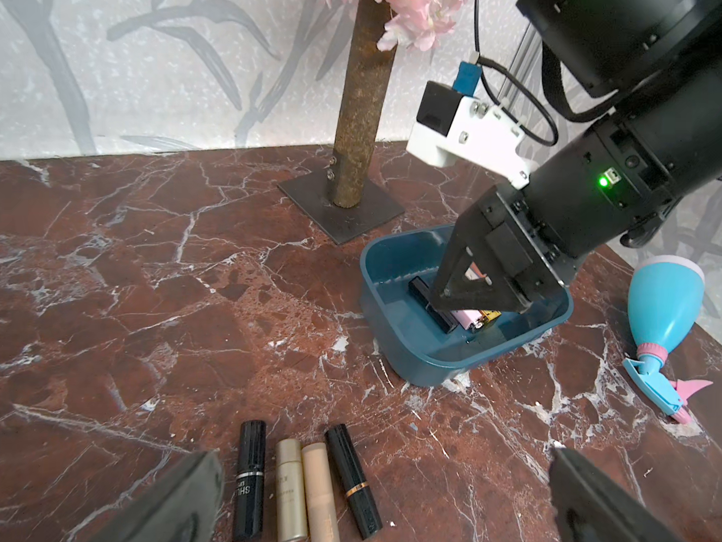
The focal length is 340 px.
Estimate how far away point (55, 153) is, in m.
0.460
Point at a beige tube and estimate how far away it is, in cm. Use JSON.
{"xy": [291, 502], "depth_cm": 25.0}
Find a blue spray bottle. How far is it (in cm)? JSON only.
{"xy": [665, 296], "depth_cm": 46.4}
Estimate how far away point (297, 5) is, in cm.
49.7
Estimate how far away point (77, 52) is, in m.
0.411
